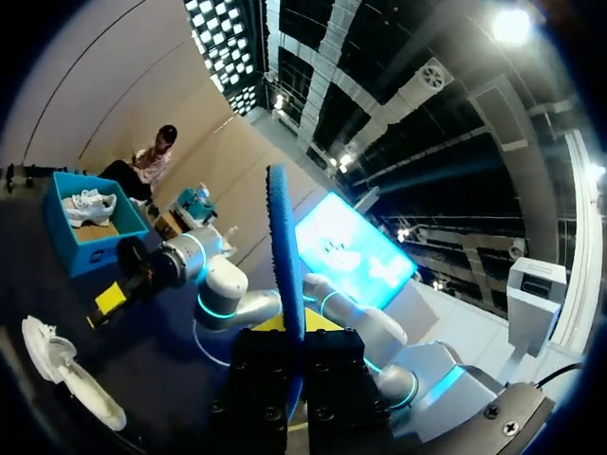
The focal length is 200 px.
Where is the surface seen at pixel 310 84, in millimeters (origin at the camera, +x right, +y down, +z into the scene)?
(235, -3971, 4356)

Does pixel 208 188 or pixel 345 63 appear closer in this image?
pixel 208 188

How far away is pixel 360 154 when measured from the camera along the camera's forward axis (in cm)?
562.9

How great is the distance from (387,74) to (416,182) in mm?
2972

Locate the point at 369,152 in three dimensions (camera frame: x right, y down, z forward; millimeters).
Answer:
(2028, -2401, 5463)

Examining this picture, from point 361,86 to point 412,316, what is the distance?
4.42 metres

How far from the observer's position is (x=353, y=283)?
1552 millimetres

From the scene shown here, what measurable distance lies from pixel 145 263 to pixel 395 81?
4329 millimetres

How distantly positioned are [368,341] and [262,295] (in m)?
0.33

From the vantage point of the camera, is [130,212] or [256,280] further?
[256,280]

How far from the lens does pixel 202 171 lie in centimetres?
231.7

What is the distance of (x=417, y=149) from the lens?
3.92 m

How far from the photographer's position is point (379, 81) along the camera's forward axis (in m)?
2.99

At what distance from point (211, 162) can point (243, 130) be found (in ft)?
1.97

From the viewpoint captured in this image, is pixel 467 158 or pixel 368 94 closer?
pixel 467 158

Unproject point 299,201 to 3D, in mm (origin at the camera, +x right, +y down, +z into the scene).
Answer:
(-29, -334, 2183)

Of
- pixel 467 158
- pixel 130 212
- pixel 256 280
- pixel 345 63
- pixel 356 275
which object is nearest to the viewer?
pixel 130 212

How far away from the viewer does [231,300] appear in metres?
0.40

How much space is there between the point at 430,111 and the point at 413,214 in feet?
12.48

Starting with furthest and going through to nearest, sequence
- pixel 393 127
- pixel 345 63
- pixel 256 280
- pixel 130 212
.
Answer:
1. pixel 393 127
2. pixel 345 63
3. pixel 256 280
4. pixel 130 212

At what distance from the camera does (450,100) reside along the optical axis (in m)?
2.30

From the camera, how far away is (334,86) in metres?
4.05

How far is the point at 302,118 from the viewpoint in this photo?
6.12 meters
